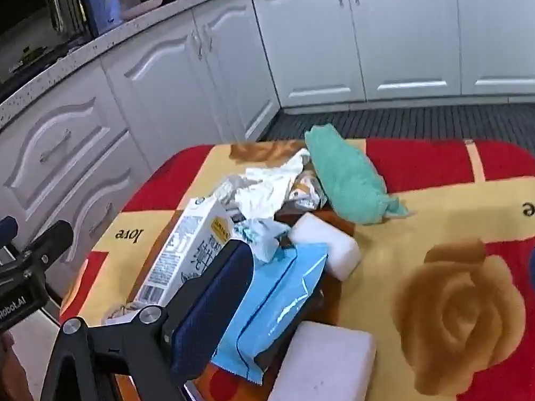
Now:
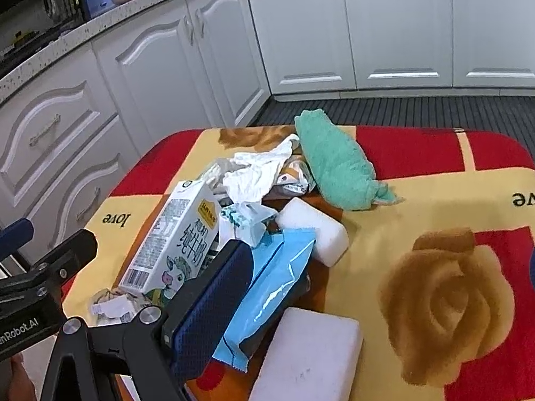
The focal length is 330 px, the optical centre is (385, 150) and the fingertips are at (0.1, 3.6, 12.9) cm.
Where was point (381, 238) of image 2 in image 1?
[393, 251]
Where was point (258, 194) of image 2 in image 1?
[270, 210]
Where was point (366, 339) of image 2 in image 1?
[379, 351]
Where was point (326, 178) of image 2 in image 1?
[337, 193]
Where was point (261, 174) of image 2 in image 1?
[273, 190]
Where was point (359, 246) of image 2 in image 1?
[371, 259]
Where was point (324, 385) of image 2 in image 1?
[337, 397]
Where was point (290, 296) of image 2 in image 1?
[303, 310]
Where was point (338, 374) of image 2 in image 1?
[351, 386]
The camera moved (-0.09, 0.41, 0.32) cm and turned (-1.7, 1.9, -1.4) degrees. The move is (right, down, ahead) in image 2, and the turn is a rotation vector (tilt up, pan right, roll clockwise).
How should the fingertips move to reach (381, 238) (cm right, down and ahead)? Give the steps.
In image 1: (393, 251)
Lens distortion: small
With the camera's turn undone = (393, 251) rotated by (1.7, -1.9, 1.4) degrees = (380, 240)
Disparity in y = 240 - 238 = 2 px, too small to triangulate
Depth ≈ 29.1 cm
Right of the camera = (x - centre x) * depth / focal length = (381 - 385) * 29.1 / 330 = -0.4 cm
Down from the camera = (y - centre y) * depth / focal length = (238 - 150) * 29.1 / 330 = 7.8 cm
From the fingertips = (right, down, depth) - fingertips = (-0.4, 7.8, 29.1) - (0.1, 3.6, 12.9) = (-0.5, 4.2, 16.2) cm
Between the fingers? no
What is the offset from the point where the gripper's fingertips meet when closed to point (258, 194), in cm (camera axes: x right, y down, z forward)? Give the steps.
In image 1: (270, 210)
Lens distortion: small
With the camera's turn undone = (270, 210) rotated by (1.7, -1.9, 1.4) degrees = (257, 198)
Disparity in y = 198 - 194 = 4 px, too small to triangulate
Depth ≈ 28.1 cm
Right of the camera ≈ -11.5 cm
Down from the camera ≈ 4.0 cm
From the fingertips = (right, down, depth) - fingertips = (-11.5, 4.0, 28.1) - (0.1, 3.6, 12.9) = (-11.6, 0.4, 15.2) cm
Between the fingers? no
